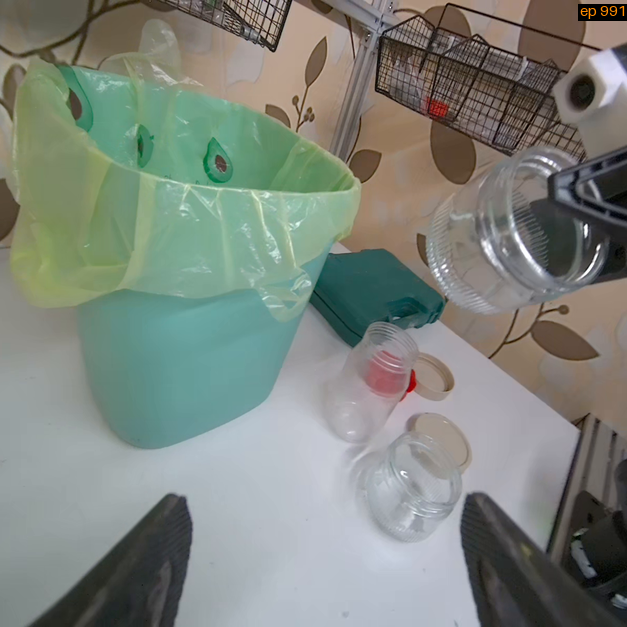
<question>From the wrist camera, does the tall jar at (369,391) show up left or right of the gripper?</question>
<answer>right</answer>
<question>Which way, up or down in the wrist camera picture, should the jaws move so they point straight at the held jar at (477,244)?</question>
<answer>up</answer>
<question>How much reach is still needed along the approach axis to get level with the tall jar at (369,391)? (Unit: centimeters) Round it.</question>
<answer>24 cm</answer>
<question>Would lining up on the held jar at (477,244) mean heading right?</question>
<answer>yes</answer>
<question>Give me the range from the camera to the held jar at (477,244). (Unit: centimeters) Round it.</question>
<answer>20 cm</answer>
